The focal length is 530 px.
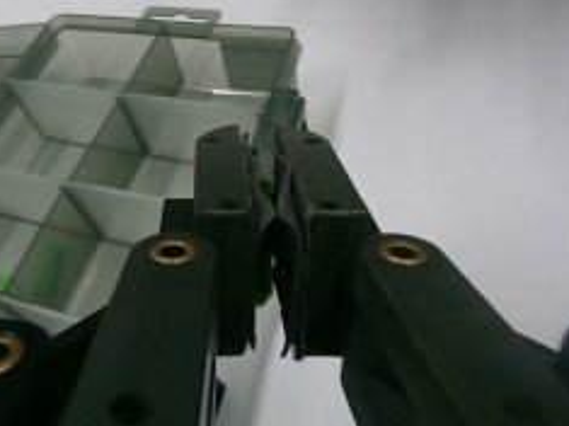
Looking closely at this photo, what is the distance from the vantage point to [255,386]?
0.19 meters

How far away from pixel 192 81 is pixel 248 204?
0.20 metres

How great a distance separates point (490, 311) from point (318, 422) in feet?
0.41

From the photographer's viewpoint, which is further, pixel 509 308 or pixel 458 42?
pixel 458 42

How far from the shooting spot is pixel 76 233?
20.5 centimetres

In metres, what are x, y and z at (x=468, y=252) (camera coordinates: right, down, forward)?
(0.069, 0.015, 0.210)

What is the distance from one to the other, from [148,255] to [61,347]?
0.02 metres

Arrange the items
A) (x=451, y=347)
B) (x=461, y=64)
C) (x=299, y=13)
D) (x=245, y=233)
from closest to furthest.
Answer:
1. (x=451, y=347)
2. (x=245, y=233)
3. (x=461, y=64)
4. (x=299, y=13)

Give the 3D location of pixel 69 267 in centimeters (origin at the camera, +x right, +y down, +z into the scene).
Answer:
(-8.6, 2.2, 20.3)

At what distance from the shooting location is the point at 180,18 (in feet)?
0.83

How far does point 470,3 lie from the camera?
0.29 m

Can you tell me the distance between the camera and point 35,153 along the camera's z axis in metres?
0.26

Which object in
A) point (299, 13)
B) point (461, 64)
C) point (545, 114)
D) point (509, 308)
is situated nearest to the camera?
point (509, 308)

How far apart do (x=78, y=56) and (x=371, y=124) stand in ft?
0.52

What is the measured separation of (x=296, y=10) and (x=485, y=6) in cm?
10.1

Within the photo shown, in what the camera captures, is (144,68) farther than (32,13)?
No

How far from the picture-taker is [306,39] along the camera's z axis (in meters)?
0.29

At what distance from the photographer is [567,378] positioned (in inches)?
2.58

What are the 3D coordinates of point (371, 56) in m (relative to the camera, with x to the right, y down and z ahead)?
(0.044, -0.081, 0.276)

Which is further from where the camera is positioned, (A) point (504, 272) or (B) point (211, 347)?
(A) point (504, 272)

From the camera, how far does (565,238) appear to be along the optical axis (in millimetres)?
211

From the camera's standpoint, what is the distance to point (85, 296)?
210 mm

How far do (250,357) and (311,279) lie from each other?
11.7cm
